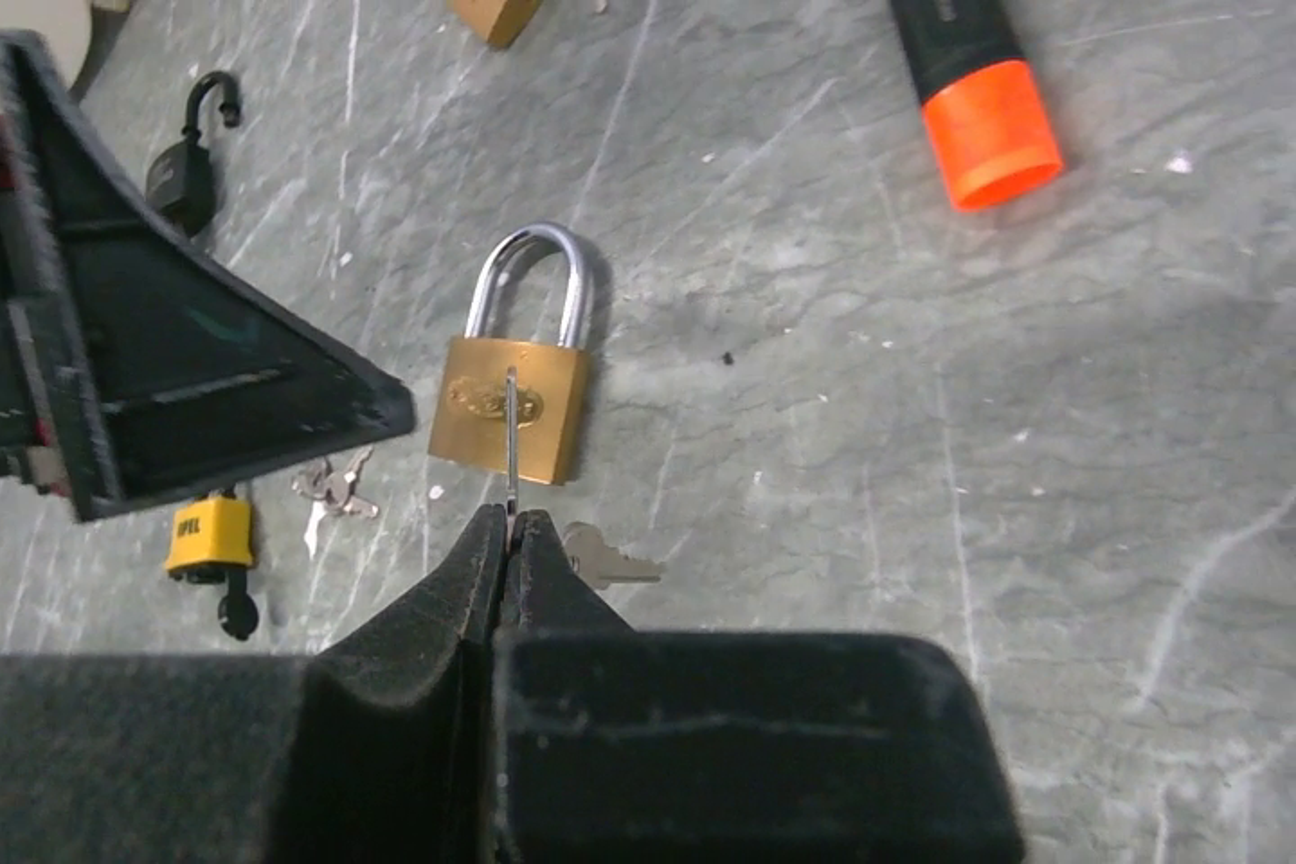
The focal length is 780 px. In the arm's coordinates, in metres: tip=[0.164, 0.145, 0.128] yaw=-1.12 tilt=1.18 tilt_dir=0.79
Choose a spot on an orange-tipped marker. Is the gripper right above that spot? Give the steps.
Orange-tipped marker: at (974, 85)
Spot straight below the gripper: (776, 547)
Offset right in the image: about 0.070 m
Offset up in the image: about 0.120 m
Image right, in the arm's axes = (cos(yaw), sin(yaw)) = (cos(-1.12), sin(-1.12)) = (0.436, -0.900)
Image up, in the arm's axes = (-sin(yaw), cos(yaw)) = (0.900, 0.436)
Move = offset right * image right + offset up * image up = 0.070 * (0.436, -0.900) + 0.120 * (0.900, 0.436) = (0.139, -0.011) m
New position = tip + move = (0.164, 0.145) + (0.139, -0.011) = (0.303, 0.134) m
Length of the move = sqrt(0.139^2 + (-0.011)^2) = 0.139 m
Lined up (within 0.02 m)? 0.139 >= 0.02, so no
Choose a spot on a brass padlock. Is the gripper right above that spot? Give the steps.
Brass padlock: at (467, 441)
Spot straight below the gripper: (776, 547)
Offset right in the image: about -0.116 m
Offset up in the image: about 0.043 m
Image right, in the arm's axes = (cos(yaw), sin(yaw)) = (cos(-1.12), sin(-1.12)) = (0.436, -0.900)
Image up, in the arm's axes = (-sin(yaw), cos(yaw)) = (0.900, 0.436)
Move = offset right * image right + offset up * image up = -0.116 * (0.436, -0.900) + 0.043 * (0.900, 0.436) = (-0.012, 0.123) m
New position = tip + move = (0.164, 0.145) + (-0.012, 0.123) = (0.152, 0.268) m
Length of the move = sqrt((-0.012)^2 + 0.123^2) = 0.124 m
Lined up (within 0.02 m)? 0.124 >= 0.02, so no
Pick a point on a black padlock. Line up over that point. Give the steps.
Black padlock: at (180, 179)
Spot straight below the gripper: (776, 547)
Offset right in the image: about -0.352 m
Offset up in the image: about 0.230 m
Image right, in the arm's axes = (cos(yaw), sin(yaw)) = (cos(-1.12), sin(-1.12)) = (0.436, -0.900)
Image up, in the arm's axes = (-sin(yaw), cos(yaw)) = (0.900, 0.436)
Move = offset right * image right + offset up * image up = -0.352 * (0.436, -0.900) + 0.230 * (0.900, 0.436) = (0.054, 0.417) m
New position = tip + move = (0.164, 0.145) + (0.054, 0.417) = (0.218, 0.562) m
Length of the move = sqrt(0.054^2 + 0.417^2) = 0.420 m
Lined up before the move (within 0.02 m)? 0.420 >= 0.02, so no
